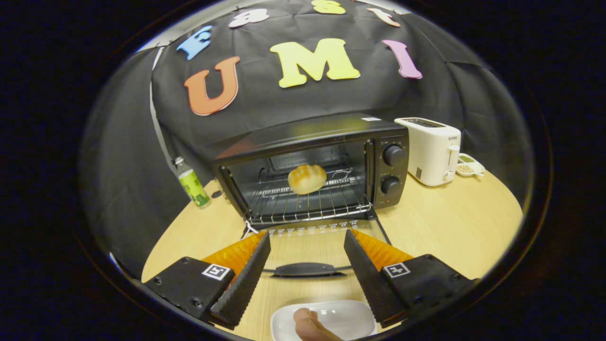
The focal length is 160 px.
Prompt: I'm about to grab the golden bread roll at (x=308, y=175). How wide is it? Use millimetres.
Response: 70 millimetres.

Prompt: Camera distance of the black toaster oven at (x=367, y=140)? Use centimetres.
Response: 20.6 centimetres.

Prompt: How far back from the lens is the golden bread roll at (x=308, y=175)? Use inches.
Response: 10.6 inches.

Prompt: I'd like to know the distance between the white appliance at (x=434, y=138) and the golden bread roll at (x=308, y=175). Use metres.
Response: 0.287 metres.

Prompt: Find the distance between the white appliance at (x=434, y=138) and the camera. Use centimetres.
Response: 23.7 centimetres.

